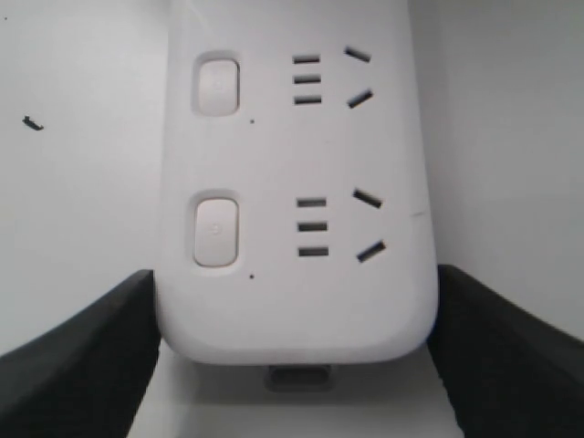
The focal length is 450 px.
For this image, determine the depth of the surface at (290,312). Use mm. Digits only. 103
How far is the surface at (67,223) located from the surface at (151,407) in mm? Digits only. 63
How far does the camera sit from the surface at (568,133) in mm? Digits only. 147
